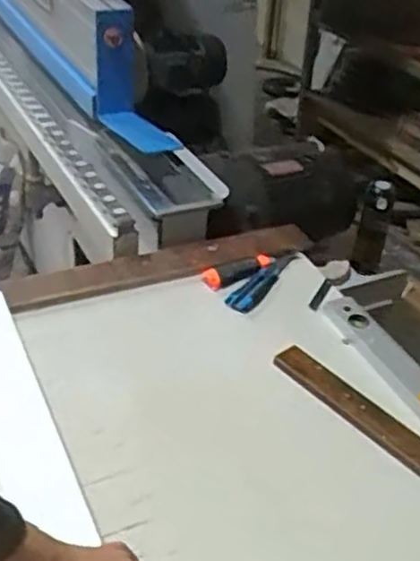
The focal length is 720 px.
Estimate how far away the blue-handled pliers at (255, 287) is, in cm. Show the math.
Opposite edges: (231, 309), (295, 255)
Real span across the line of sight ≈ 14.2 cm
Span in pixels = √((295 − 231)² + (309 − 255)²) = 84 px
Depth = focal length × real span ÷ span in pixels = 720 × 14.2 ÷ 84 = 121.7 cm
